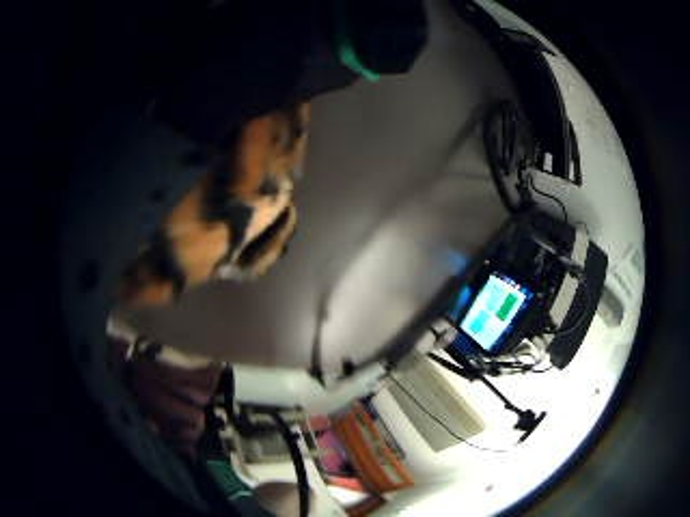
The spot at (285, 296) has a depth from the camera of 4in.
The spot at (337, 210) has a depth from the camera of 4in.
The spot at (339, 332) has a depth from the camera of 6in.
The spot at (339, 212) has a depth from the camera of 4in.
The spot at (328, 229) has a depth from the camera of 4in.
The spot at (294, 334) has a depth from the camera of 5in.
